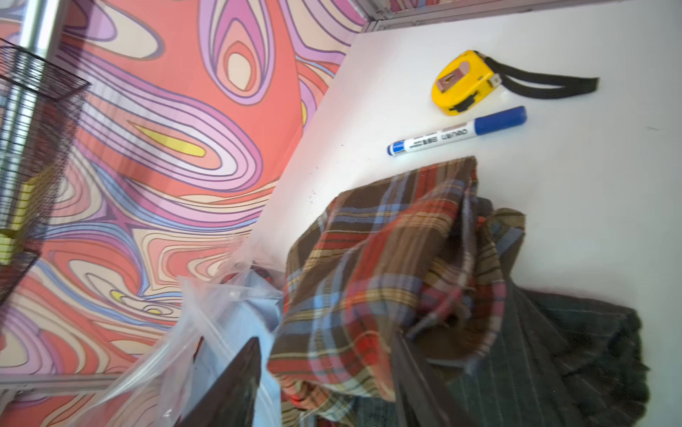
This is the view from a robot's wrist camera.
The distance from the camera to the yellow tape measure at pixel (464, 84) comes out to 254 mm.
The range from the camera to the dark striped garment at pixel (552, 350) is 148 mm.
From where the picture was taken, the blue-capped marker at pixel (456, 131) is about 253 mm away.
Seen from the camera, of the surface at (424, 389) and the surface at (539, 158) the further one is the surface at (539, 158).
The estimated depth of the surface at (73, 199) from the camera is 522 mm.
The depth of the surface at (556, 367) is 140 mm.
The surface at (267, 213) sits 621 mm from the camera.
The surface at (68, 56) lies at roughly 421 mm from the camera.
